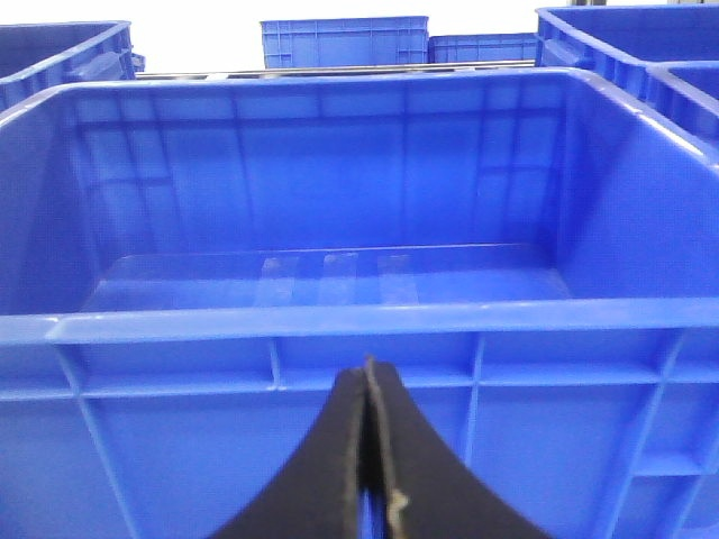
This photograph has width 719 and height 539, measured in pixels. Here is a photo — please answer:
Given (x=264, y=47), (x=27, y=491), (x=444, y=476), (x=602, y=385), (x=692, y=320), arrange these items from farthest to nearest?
1. (x=264, y=47)
2. (x=27, y=491)
3. (x=602, y=385)
4. (x=692, y=320)
5. (x=444, y=476)

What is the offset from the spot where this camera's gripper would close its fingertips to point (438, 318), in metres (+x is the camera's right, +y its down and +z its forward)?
(0.023, -0.012, 0.058)

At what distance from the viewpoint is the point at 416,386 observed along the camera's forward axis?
0.188 metres

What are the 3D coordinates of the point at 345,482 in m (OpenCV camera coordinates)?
(-0.001, 0.030, 0.073)

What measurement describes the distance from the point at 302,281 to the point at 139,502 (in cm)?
26.8

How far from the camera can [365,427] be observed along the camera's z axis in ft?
0.298

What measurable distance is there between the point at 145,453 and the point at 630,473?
18.5 cm

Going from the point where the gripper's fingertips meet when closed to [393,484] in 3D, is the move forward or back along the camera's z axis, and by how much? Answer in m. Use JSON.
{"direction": "back", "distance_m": 0.044}

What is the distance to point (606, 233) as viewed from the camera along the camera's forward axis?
38.6cm

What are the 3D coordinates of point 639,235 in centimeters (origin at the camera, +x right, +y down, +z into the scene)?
(17.3, -1.3, 34.0)

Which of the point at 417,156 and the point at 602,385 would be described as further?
the point at 417,156

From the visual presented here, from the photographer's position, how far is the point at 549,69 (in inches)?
17.50

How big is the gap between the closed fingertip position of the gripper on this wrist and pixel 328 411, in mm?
26

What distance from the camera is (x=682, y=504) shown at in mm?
225

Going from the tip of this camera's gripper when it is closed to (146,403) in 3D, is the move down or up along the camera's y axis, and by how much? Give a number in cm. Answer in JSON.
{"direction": "down", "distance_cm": 2.0}

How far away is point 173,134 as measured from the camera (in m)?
0.458

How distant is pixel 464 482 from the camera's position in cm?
7.2

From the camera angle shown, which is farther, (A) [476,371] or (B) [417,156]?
(B) [417,156]

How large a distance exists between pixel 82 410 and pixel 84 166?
1.066 ft

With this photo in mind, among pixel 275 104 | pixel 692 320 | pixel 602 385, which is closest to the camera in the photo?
pixel 692 320

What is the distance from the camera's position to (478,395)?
195mm

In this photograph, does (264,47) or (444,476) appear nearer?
(444,476)

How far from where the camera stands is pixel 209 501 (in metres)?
0.229

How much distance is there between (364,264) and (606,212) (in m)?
0.202

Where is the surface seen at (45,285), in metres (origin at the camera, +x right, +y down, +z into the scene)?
(-0.225, 0.021, 0.404)

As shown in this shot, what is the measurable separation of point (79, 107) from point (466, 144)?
315 mm

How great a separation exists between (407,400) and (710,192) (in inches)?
9.69
